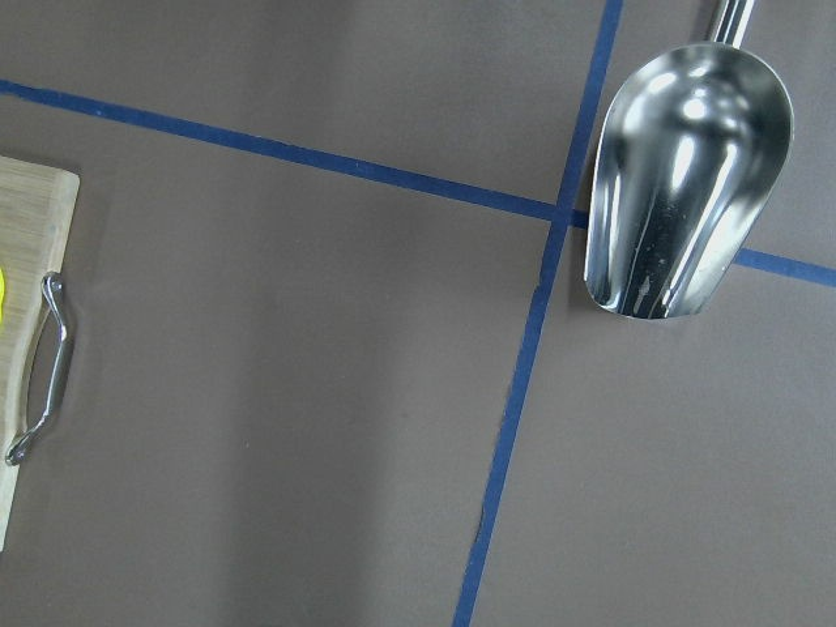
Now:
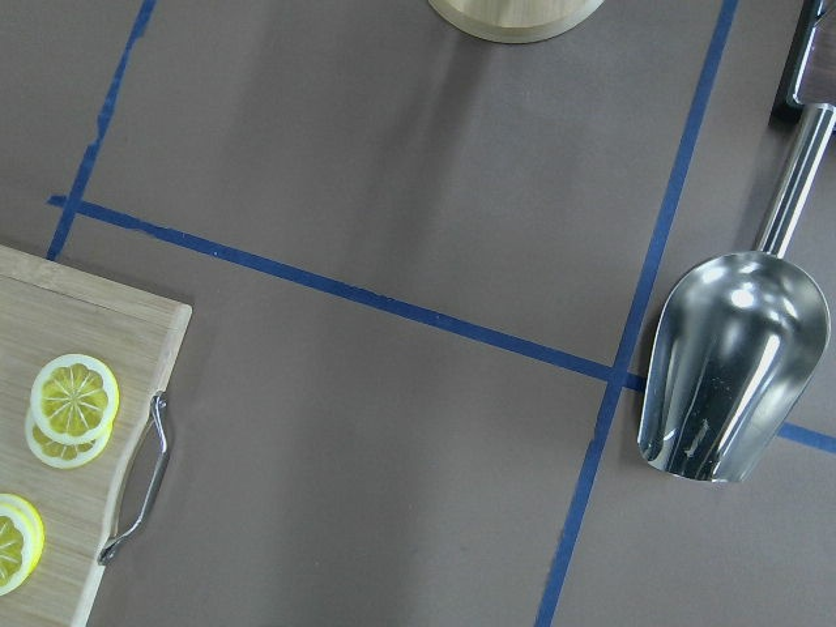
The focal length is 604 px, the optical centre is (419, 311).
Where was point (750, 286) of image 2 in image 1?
[702, 93]
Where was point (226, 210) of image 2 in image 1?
[105, 60]
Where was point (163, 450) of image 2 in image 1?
[63, 336]
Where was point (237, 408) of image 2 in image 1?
[142, 285]
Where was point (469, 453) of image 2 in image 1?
[404, 313]
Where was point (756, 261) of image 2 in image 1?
[709, 59]
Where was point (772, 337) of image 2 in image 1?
[728, 150]
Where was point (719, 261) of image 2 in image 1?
[665, 62]
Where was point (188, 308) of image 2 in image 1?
[74, 177]
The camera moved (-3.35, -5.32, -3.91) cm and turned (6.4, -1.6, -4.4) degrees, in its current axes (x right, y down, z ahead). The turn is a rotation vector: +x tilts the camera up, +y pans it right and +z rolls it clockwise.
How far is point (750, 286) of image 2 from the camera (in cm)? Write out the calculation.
Same point in image 1: (702, 93)
Lens distortion: small
Without the rotation = (702, 93) rotated by (-6.4, 1.6, 4.4) degrees = (727, 186)
Parallax in y = 186 - 286 = -100 px
Pixels from centre = 186 - 311 = -125 px
Depth = (focal length * move down - pixels from centre * move ahead) / parallax = (604 * (-5.32) - (-125) * (-3.91)) / (-100) = (-3213.28 - 488.75) / (-100) = -3702.03 / (-100) = 37.0 cm
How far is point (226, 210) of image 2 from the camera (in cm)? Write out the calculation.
Same point in image 1: (105, 60)
Lens distortion: small
Without the rotation = (105, 60) rotated by (-6.4, 1.6, 4.4) degrees = (155, 117)
Parallax in y = 117 - 210 = -93 px
Pixels from centre = 117 - 311 = -194 px
Depth = (focal length * move down - pixels from centre * move ahead) / parallax = (604 * (-5.32) - (-194) * (-3.91)) / (-93) = (-3213.28 - 758.54) / (-93) = -3971.82 / (-93) = 42.7 cm
